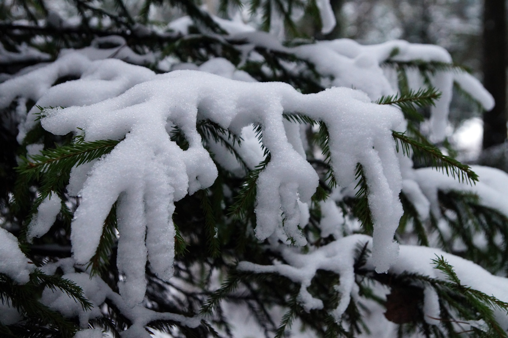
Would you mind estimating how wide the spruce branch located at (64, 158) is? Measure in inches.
1.2 in

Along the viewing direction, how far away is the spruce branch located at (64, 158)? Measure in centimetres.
44.7 cm

